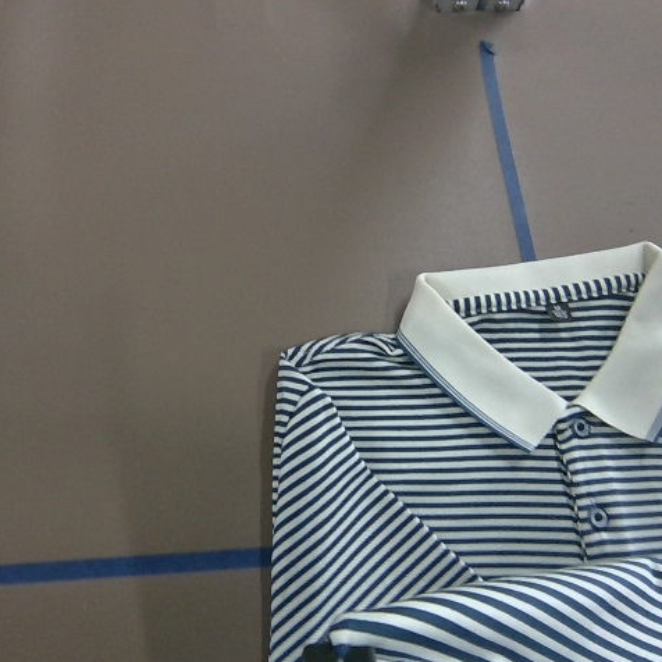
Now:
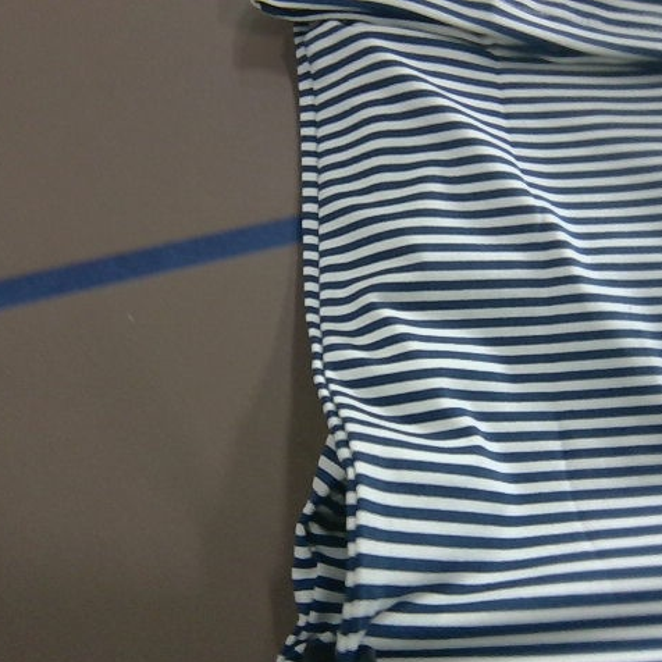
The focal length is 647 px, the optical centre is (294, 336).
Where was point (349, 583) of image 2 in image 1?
out of view
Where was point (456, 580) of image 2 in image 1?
out of view
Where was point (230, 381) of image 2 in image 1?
out of view
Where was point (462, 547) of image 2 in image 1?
out of view
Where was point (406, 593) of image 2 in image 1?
out of view
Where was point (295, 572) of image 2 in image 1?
out of view
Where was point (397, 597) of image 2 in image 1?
out of view
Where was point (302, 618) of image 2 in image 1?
out of view
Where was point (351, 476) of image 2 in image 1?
out of view
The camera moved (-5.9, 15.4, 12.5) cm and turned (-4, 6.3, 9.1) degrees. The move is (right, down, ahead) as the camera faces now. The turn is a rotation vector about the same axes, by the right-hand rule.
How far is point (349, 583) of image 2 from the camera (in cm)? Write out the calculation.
Same point in image 1: out of view, so can't triangulate
Estimated depth ≈ 17.8 cm
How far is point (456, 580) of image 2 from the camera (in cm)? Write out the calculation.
Same point in image 1: out of view, so can't triangulate
Estimated depth ≈ 18.5 cm
